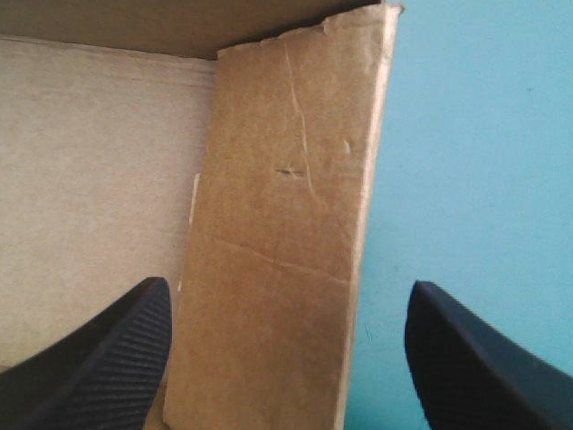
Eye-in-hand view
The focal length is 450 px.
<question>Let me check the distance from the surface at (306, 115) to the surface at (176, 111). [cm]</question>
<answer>11 cm</answer>
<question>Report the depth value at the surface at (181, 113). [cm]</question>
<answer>24 cm</answer>
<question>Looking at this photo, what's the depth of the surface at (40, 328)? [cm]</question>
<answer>24 cm</answer>
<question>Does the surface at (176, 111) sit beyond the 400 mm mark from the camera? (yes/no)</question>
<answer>no</answer>
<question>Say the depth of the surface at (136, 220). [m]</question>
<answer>0.24 m</answer>
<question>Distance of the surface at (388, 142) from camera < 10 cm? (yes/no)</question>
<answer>no</answer>
